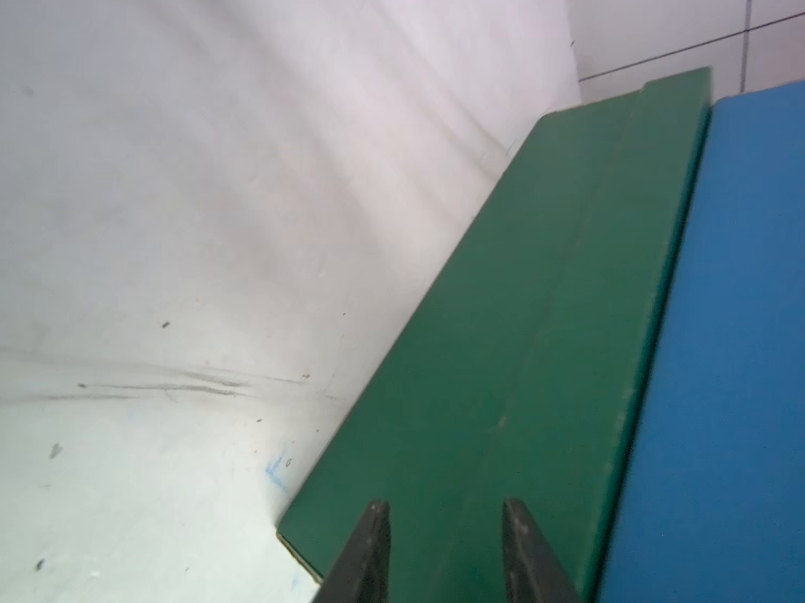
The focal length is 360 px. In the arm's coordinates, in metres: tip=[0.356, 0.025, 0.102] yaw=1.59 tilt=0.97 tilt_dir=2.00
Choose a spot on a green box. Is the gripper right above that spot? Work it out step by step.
Green box: at (517, 322)
Going straight down, the gripper lands at: (266, 427)
Gap right in the picture ~ 0.086 m
Gap up in the picture ~ 0.035 m
Picture right, in the arm's axes = (cos(yaw), sin(yaw)) = (cos(1.59), sin(1.59)) = (-0.019, 1.000)
Picture up, in the arm's axes = (-sin(yaw), cos(yaw)) = (-1.000, -0.019)
Move = gap right * picture right + gap up * picture up = 0.086 * (-0.019, 1.000) + 0.035 * (-1.000, -0.019) = (-0.037, 0.085) m
Goal = tip + move = (0.356, 0.025) + (-0.037, 0.085) = (0.319, 0.110) m
Length of the move = sqrt((-0.037)**2 + 0.085**2) = 0.093 m
Lined up (within 0.02 m)? 0.093 >= 0.02, so no
